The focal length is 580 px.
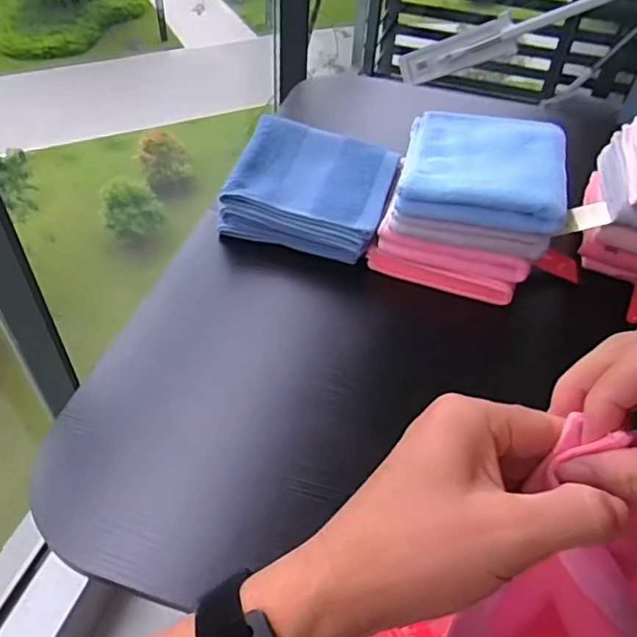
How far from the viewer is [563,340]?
70.7 cm

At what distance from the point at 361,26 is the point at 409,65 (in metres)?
0.235

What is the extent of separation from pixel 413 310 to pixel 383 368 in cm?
12.3

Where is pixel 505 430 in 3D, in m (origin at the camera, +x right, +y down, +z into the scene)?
(0.081, 0.049, 0.251)

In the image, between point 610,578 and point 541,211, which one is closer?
point 610,578

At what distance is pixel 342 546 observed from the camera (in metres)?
0.224

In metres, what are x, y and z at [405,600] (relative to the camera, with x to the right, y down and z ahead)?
(0.033, 0.107, 0.215)

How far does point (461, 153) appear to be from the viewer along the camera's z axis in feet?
2.088

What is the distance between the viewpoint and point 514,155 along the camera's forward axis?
619mm

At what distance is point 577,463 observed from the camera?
0.259m

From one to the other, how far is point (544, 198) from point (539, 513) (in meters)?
0.413

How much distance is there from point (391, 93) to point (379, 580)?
207.5cm

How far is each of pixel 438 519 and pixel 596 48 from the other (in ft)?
7.617

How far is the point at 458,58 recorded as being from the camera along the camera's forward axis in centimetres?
214.3

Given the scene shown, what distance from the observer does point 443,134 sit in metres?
0.680

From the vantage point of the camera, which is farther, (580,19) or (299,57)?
(580,19)

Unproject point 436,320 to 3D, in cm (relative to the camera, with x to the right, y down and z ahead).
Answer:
(16.4, 0.4, 80.5)

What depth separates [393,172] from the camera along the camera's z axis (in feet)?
2.311

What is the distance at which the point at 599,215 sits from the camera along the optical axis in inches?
24.96

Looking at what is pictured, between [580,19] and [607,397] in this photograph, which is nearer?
[607,397]

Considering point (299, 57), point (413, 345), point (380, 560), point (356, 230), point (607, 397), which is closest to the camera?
point (380, 560)

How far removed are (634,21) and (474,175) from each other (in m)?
1.756

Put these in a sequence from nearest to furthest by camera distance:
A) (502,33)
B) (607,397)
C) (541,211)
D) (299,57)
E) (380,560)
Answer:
(380,560), (607,397), (541,211), (299,57), (502,33)
